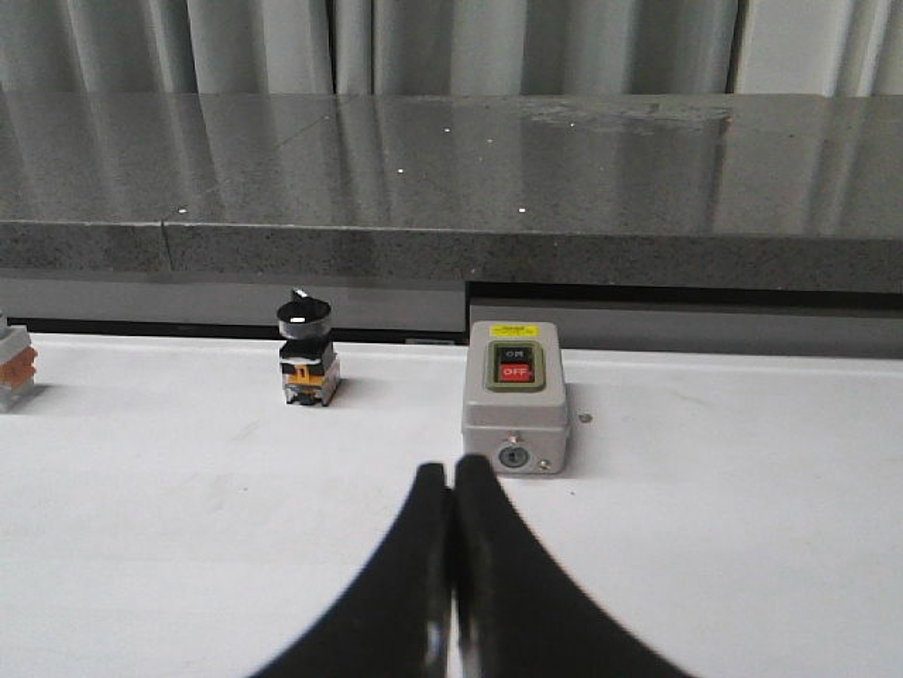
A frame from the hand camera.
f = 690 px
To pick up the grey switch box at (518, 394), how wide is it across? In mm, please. 57 millimetres.
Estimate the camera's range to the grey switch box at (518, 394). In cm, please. 38.4 centimetres.
